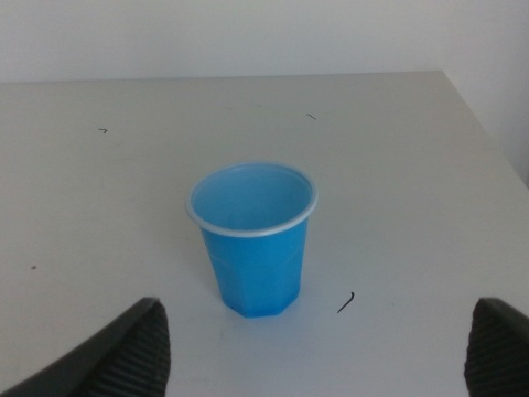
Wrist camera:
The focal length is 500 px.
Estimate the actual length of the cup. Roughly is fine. Somewhere around 0.09 meters.
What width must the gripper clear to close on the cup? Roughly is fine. Roughly 0.06 meters.
